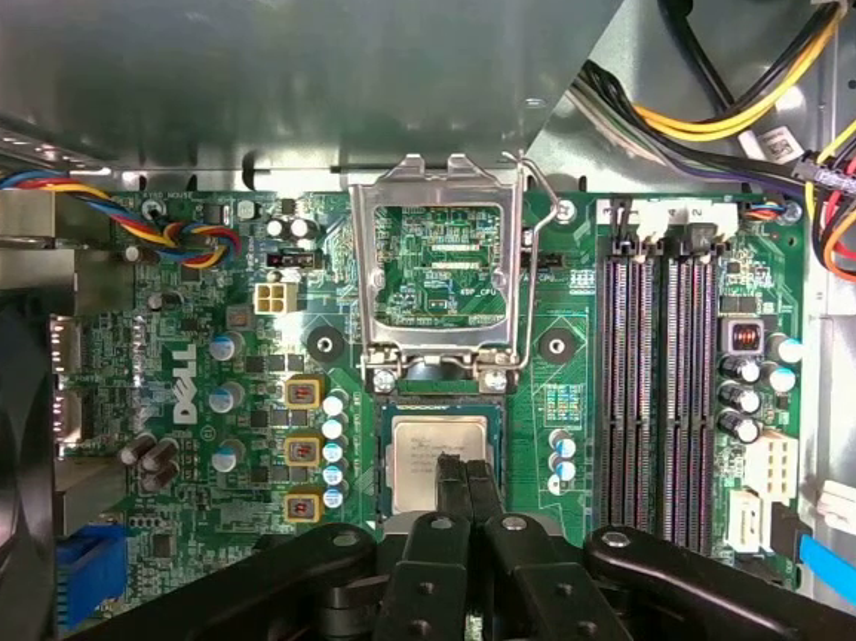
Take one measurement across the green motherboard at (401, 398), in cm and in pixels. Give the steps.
Real size ≈ 20.4 cm
Endpoints: (81, 404), (716, 394)
Size in pixels = √((716 - 81)² + (404 - 394)²) = 635 px
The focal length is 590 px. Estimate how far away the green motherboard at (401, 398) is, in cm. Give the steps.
Depth = focal length · real size / size in pixels = 590 · 20.4 / 635 = 19.0 cm
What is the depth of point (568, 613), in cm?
8.0
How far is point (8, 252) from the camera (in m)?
0.158
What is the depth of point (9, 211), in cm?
16.3
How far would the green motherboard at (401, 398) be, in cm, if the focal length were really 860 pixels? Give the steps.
Depth = focal length · real size / size in pixels = 860 · 20.4 / 635 = 27.6 cm
